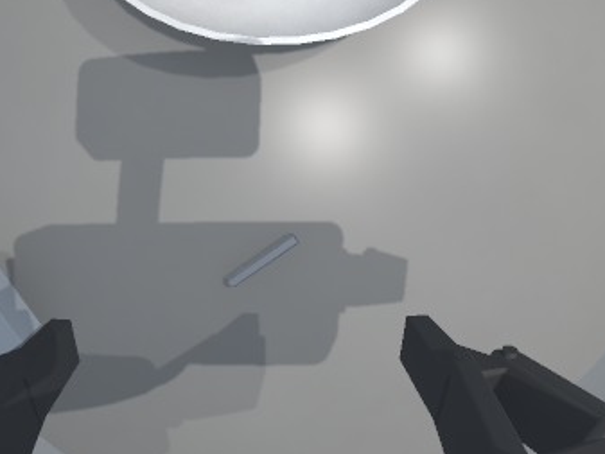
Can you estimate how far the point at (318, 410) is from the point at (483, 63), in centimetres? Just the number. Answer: 22.2
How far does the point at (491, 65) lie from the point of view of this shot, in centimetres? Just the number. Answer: 20.1
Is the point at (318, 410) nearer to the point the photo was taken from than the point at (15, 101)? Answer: No.
